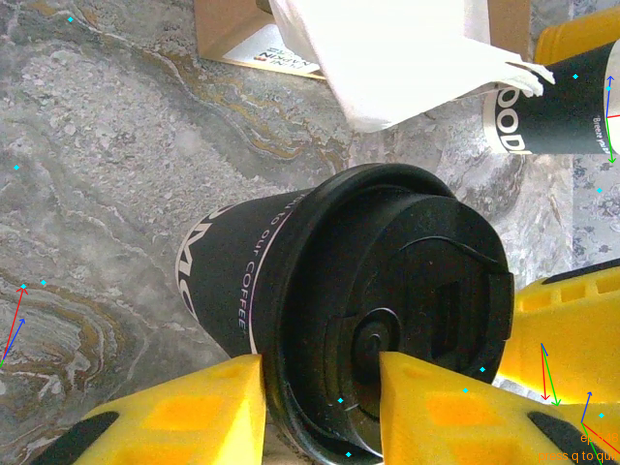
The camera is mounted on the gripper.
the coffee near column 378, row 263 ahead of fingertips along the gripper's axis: 0.013 meters
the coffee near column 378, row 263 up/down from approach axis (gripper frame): Up: 0.025 meters
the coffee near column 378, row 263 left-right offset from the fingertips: Right: 0.014 meters
